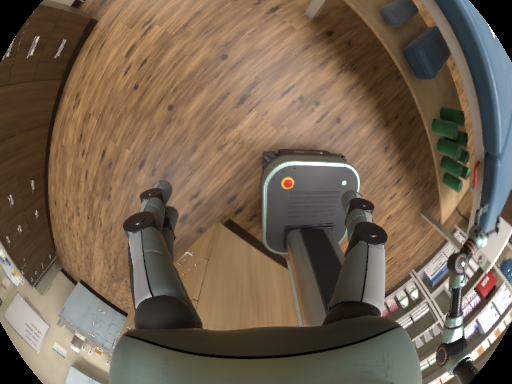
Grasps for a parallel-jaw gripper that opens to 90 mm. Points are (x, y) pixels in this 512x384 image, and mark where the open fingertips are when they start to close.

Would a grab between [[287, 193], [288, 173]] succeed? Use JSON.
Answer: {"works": true}

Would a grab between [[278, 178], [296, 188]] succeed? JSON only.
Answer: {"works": false, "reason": "slips"}

